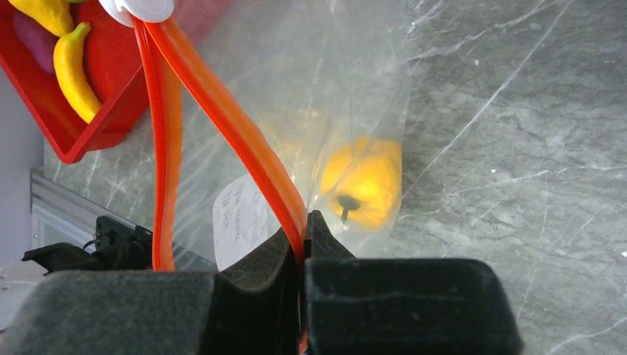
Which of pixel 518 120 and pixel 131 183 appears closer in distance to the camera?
pixel 518 120

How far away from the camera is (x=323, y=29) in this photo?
36.0cm

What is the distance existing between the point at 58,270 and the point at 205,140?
0.795 ft

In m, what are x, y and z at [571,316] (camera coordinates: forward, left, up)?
(0.316, -0.252, -0.140)

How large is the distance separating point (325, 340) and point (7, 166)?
784 millimetres

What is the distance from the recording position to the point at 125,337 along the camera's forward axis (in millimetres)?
30

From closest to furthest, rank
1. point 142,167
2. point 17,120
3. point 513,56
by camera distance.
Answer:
point 513,56 → point 142,167 → point 17,120

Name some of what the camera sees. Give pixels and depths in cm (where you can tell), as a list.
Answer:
- banana (72, 70): 47.6 cm
- zip-top bag (333, 73): 36.4 cm
- zipper (222, 112)

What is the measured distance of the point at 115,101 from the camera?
0.39 m

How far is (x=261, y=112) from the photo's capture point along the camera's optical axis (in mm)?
407

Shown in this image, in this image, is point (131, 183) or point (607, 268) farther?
point (131, 183)

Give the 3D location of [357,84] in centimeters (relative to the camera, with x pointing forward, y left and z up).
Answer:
(35.6, -4.2, 10.1)

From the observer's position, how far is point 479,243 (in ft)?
1.10

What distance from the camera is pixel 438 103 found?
32.9 centimetres

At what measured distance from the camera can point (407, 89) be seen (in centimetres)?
33.8

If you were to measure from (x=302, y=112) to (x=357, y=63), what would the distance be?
8.5 centimetres

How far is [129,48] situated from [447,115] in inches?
17.71

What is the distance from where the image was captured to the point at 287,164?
40.5 centimetres
